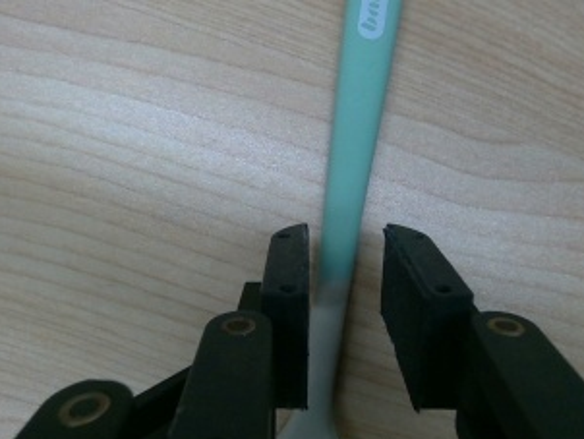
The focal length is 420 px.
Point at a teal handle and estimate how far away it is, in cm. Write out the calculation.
Location: (360, 95)
Endpoints: (332, 137), (376, 143)
Size in pixels = √((376 − 332)² + (143 − 137)²) = 44 px
True size ≈ 1.2 cm
Depth = focal length × true size / size in pixels = 420 × 1.2 / 44 = 11.5 cm
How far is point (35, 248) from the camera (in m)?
0.118
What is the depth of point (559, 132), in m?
0.118
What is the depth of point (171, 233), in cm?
11.7
